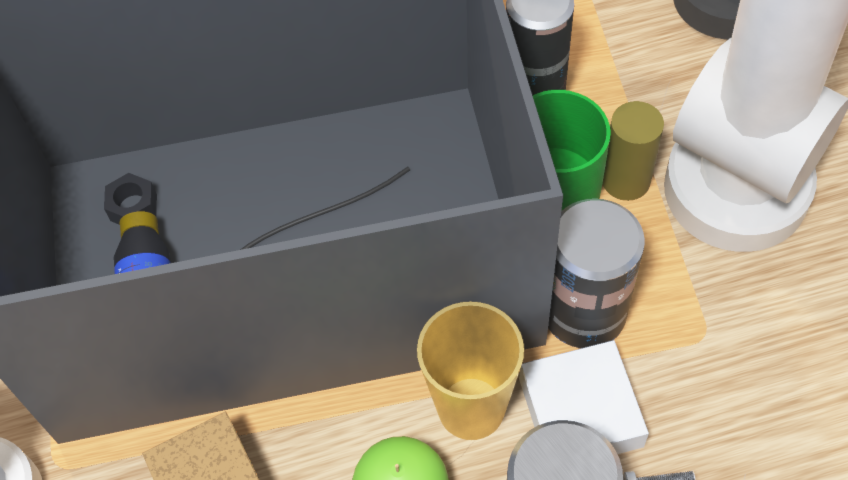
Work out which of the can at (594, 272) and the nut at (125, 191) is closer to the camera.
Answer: the can
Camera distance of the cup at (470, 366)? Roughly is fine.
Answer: 90 centimetres
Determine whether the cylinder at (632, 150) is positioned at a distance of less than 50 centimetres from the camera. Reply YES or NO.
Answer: NO
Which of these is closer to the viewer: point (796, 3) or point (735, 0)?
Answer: point (796, 3)
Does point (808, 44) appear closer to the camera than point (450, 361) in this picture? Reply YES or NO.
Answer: YES
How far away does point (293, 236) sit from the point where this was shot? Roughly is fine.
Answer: 98 centimetres
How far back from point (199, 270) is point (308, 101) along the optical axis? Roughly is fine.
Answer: 29 centimetres
